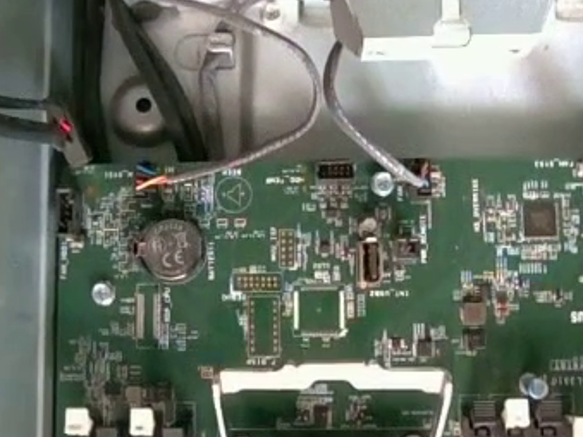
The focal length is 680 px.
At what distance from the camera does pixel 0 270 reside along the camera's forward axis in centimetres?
19.5

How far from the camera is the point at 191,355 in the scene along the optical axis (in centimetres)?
22.5

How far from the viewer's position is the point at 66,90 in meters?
0.24

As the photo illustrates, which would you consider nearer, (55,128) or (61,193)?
(55,128)

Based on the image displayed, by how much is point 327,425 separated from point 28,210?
119 mm

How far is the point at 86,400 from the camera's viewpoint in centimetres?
22.3

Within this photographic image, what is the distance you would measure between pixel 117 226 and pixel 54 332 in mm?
42

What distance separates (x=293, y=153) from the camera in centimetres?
24.4

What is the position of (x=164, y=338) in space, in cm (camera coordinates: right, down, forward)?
(-4.3, 4.0, 22.5)

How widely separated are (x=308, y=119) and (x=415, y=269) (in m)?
0.06

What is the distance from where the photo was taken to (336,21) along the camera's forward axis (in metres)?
0.17

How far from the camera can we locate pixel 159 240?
224mm

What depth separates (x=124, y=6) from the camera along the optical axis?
9.89 inches

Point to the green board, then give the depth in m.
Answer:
[506,277], 0.226 m

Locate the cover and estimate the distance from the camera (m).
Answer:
[332,372], 0.218 m

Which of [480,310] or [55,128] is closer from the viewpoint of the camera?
[55,128]

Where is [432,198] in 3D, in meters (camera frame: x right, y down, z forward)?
(0.047, -0.006, 0.230)

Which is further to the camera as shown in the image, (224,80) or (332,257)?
(224,80)

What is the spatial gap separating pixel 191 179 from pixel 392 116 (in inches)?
2.98
